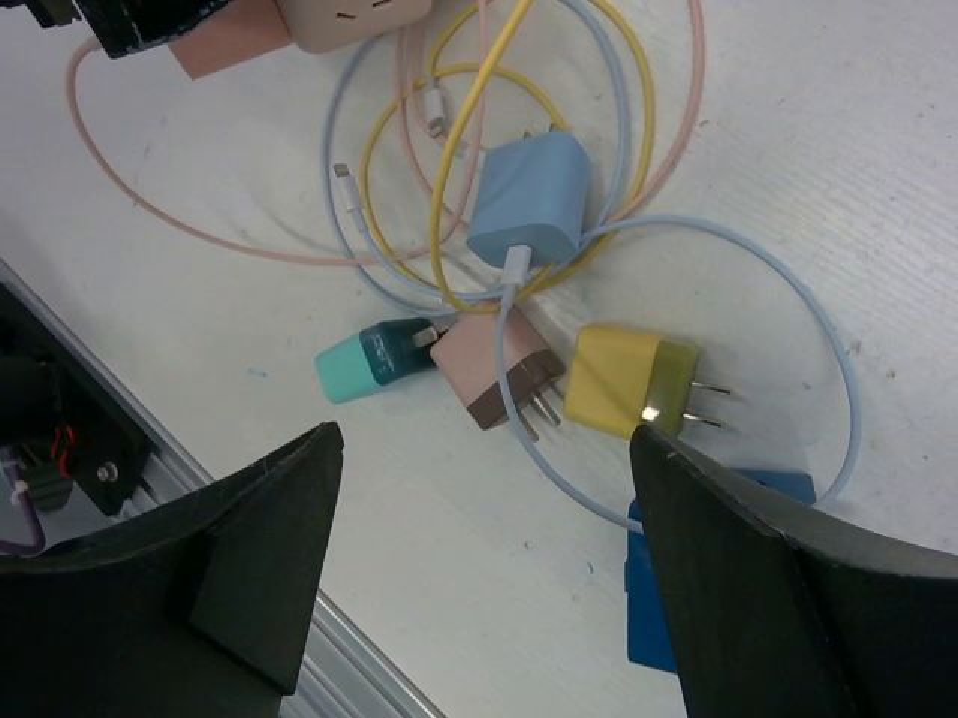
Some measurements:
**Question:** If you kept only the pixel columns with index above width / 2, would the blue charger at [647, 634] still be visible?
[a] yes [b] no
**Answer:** a

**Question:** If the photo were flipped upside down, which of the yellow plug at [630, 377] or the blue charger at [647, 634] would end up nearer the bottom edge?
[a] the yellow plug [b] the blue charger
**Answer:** a

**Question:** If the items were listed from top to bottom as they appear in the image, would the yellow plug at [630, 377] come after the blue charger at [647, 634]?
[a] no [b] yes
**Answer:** a

